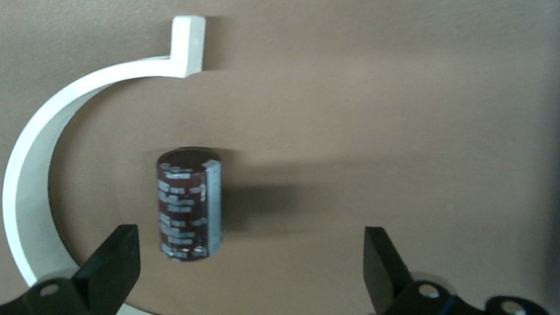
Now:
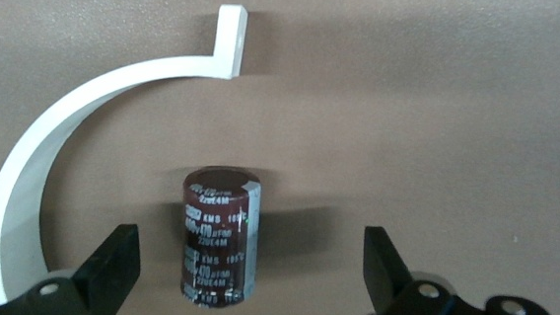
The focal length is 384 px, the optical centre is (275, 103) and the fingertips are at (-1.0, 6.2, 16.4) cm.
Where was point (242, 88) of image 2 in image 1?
[204, 81]
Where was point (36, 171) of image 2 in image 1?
[41, 154]
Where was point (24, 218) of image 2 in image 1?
[34, 191]
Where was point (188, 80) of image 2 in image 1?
[153, 78]
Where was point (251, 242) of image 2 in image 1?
[213, 209]
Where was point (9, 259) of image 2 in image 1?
[25, 223]
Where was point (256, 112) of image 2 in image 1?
[218, 101]
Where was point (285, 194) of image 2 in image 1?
[245, 169]
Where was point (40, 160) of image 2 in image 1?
[43, 145]
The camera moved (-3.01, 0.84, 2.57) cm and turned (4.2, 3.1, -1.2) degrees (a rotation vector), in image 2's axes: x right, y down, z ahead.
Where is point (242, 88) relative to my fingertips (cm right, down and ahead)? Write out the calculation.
In image 1: (204, 81)
Lens distortion: small
Corrected for the turn = (204, 81) rotated by (-4.2, -3.1, 1.2) degrees = (183, 107)
Disparity in x = 183 - 242 = -59 px
Pixels from centre = 183 - 275 = -92 px
Depth = (focal length × move right - pixels from centre × move ahead) / disparity = (384 × (-3.01) - (-92) × 2.57) / (-59) = (-1155.84 - (-236.44)) / (-59) = -919.4 / (-59) = 15.6 cm
Right of the camera = (x - centre x) × depth / focal length = (242 - 275) × 15.6 / 384 = -1.3 cm
Down from the camera = (y - centre y) × depth / focal length = (88 - 103) × 15.6 / 384 = -0.6 cm
Offset = (right, down, depth) - fingertips = (-1.3, -0.6, 15.6) - (-1.0, 6.2, 16.4) = (-0.3, -6.8, -0.8) cm
Would the fingertips close on that exact spot? no
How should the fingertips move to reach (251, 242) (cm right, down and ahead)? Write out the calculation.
In image 1: (213, 209)
Lens distortion: small
Corrected for the turn = (213, 209) rotated by (-4.2, -3.1, 1.2) degrees = (187, 240)
Disparity in x = 187 - 251 = -64 px
Pixels from centre = 187 - 275 = -88 px
Depth = (focal length × move right - pixels from centre × move ahead) / disparity = (384 × (-3.01) - (-88) × 2.57) / (-64) = (-1155.84 - (-226.16)) / (-64) = -929.68 / (-64) = 14.5 cm
Right of the camera = (x - centre x) × depth / focal length = (251 - 275) × 14.5 / 384 = -0.9 cm
Down from the camera = (y - centre y) × depth / focal length = (242 - 103) × 14.5 / 384 = 5.2 cm
Offset = (right, down, depth) - fingertips = (-0.9, 5.2, 14.5) - (-1.0, 6.2, 16.4) = (0.1, -1.0, -1.9) cm
Would the fingertips close on that exact spot? maybe
